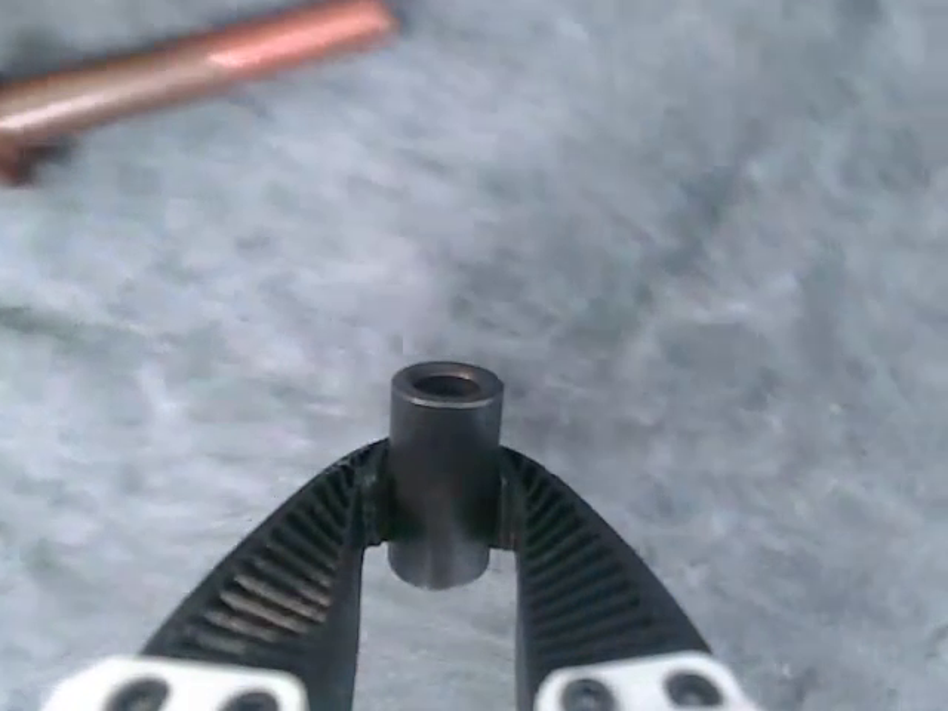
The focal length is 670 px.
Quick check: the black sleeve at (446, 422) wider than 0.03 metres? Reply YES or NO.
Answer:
NO
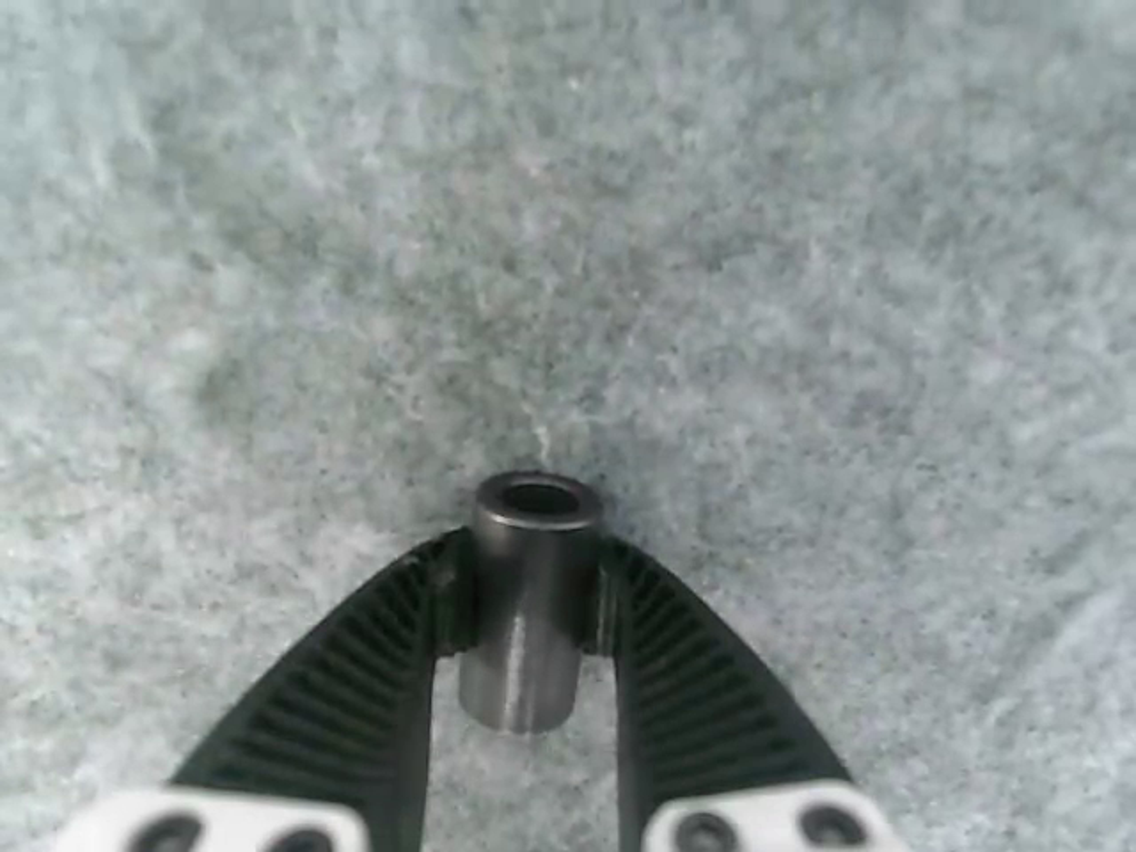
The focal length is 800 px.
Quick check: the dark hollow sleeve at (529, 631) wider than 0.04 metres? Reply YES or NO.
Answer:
NO
